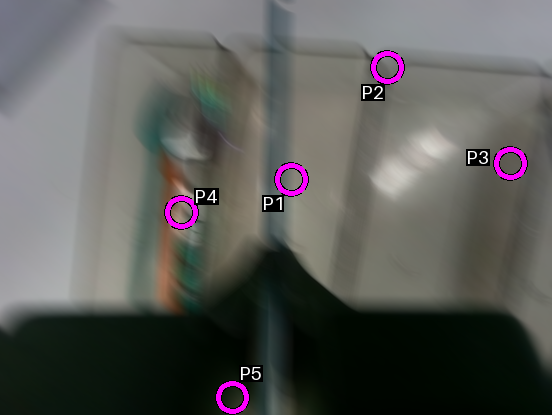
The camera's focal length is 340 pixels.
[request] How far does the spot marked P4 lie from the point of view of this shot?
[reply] approx. 9.7 inches
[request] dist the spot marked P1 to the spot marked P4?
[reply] approx. 3.3 inches
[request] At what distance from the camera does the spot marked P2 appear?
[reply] approx. 6.6 inches
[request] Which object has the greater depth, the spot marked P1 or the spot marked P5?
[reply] the spot marked P1
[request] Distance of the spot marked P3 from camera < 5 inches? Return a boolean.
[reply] false
